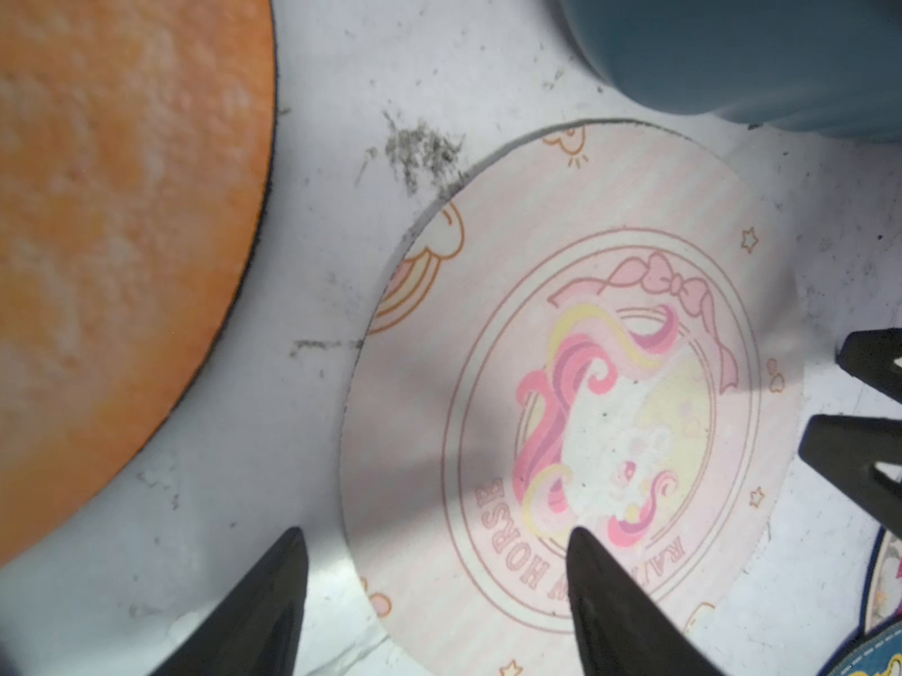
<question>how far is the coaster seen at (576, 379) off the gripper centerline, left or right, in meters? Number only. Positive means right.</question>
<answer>0.041</answer>
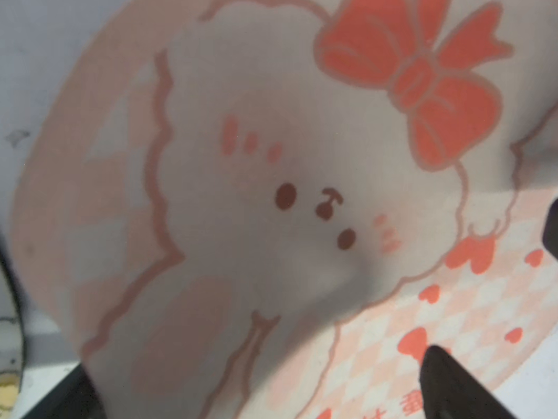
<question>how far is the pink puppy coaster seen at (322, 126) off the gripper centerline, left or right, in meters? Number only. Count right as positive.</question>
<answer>0.010</answer>
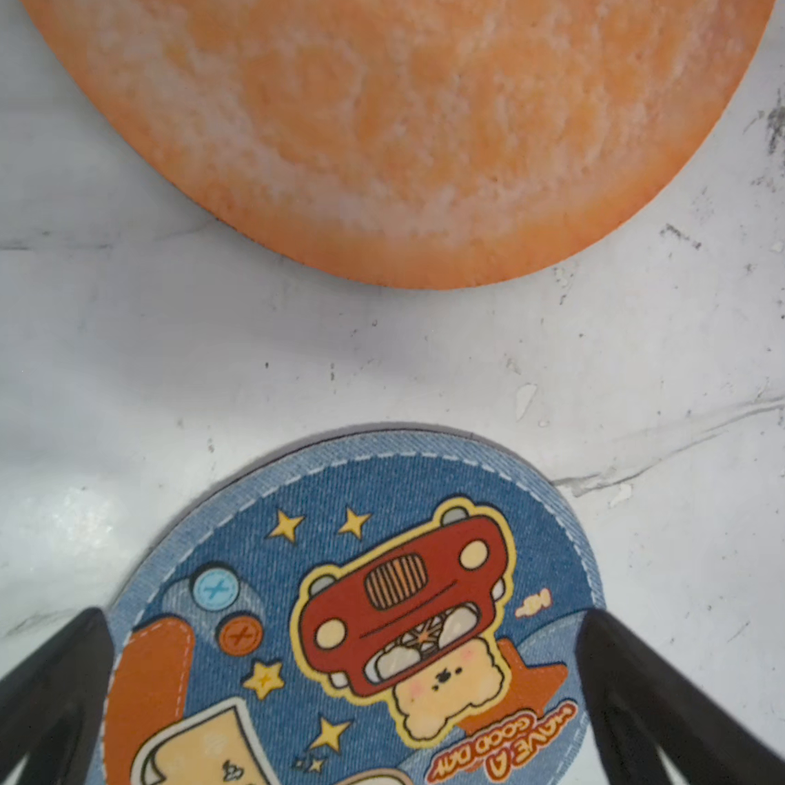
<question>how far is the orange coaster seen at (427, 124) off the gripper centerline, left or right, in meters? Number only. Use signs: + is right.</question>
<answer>0.019</answer>
